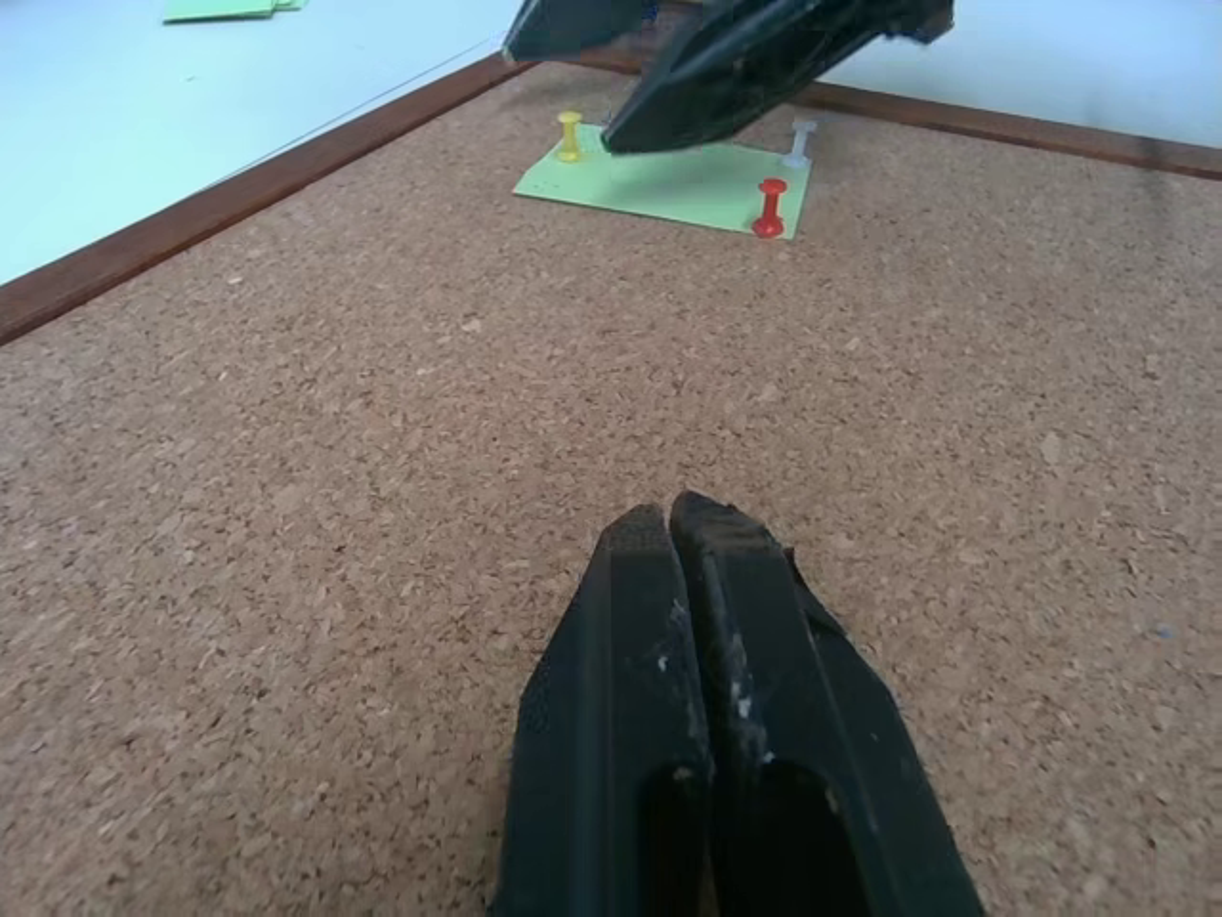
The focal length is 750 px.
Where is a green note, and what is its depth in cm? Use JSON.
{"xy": [707, 186], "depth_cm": 20.0}
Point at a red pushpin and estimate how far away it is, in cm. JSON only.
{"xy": [766, 228], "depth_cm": 18.0}
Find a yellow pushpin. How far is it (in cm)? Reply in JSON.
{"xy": [569, 151], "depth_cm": 21.0}
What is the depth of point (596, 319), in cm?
15.5
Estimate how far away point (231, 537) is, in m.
0.114
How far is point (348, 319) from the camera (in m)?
0.154
